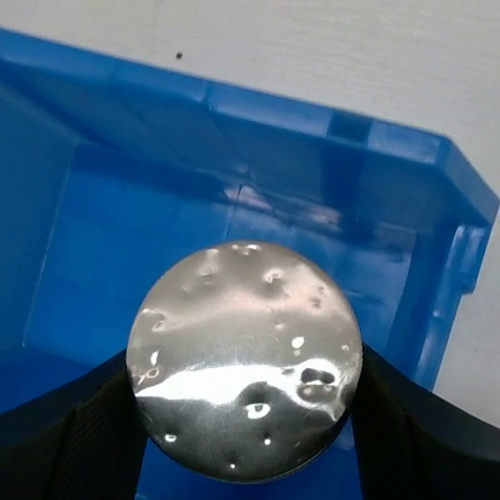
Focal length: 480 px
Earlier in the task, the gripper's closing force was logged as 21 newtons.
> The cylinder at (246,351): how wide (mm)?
57 millimeters.
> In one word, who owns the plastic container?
Unknown
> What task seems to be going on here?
Moving a held object into or out of a container
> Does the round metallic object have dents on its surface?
Yes, several dents.
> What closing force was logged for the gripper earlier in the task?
The logged closing force was 21 newtons.
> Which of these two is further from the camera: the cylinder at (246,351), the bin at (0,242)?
The bin.
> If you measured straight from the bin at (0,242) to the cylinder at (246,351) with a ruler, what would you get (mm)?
176 millimeters.
